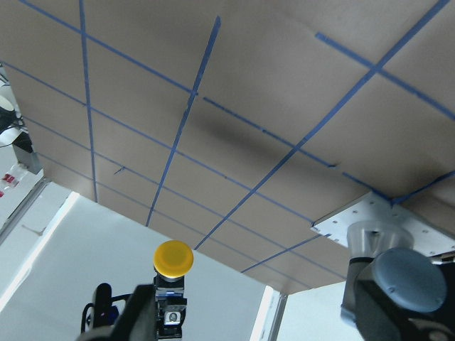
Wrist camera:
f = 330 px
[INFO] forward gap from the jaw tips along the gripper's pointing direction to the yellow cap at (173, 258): 11.0in.
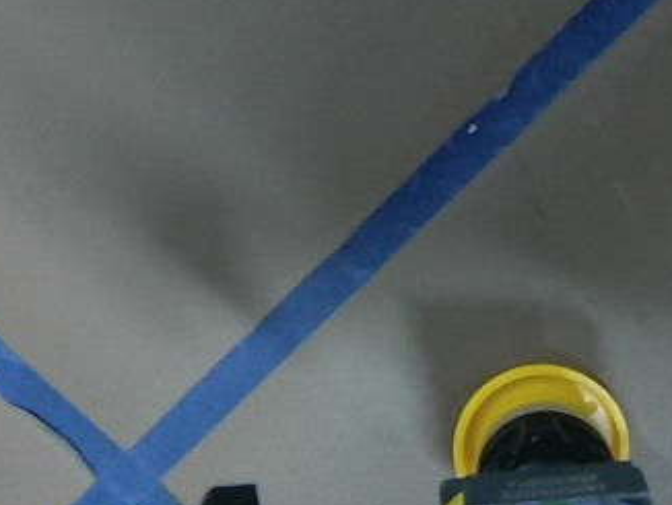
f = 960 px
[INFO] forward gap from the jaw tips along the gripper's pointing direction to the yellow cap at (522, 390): 1.9in.
